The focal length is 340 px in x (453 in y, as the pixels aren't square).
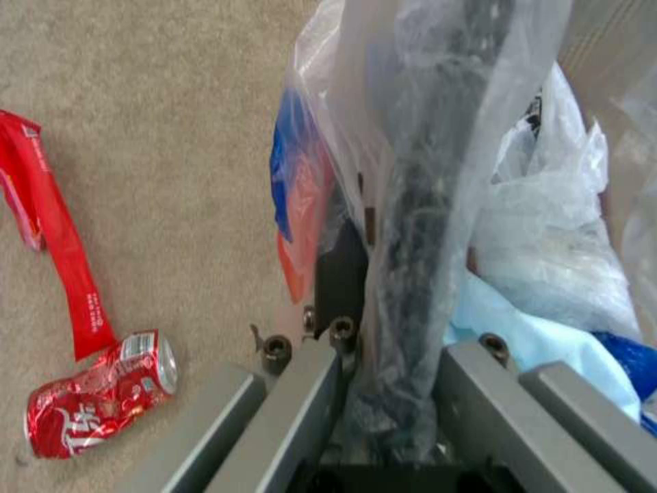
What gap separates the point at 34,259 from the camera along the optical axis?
0.39 m

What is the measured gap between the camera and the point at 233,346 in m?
0.43

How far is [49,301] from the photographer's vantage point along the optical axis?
1.272ft

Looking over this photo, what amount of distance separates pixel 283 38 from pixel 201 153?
18.6 cm

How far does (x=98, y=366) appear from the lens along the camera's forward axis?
14.36 inches

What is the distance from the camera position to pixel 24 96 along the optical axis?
410 mm

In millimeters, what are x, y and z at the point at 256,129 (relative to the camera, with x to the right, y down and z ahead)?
(-101, -128, 480)

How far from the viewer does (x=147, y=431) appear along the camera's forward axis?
396 millimetres

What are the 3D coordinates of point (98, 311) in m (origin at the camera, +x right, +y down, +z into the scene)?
(-0.261, 0.054, 0.377)

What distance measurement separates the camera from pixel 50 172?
371mm

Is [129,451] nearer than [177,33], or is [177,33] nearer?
[129,451]

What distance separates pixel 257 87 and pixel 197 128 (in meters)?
0.10

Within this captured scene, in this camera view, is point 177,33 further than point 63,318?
Yes

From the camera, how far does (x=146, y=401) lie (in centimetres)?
37.6

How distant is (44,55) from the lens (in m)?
0.42

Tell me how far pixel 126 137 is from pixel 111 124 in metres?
0.02

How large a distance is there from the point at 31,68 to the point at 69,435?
0.34 meters

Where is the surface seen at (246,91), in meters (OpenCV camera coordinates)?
(-0.117, -0.170, 0.483)

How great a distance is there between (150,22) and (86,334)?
1.055ft

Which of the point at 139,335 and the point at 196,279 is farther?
the point at 196,279

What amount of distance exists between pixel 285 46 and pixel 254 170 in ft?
0.52
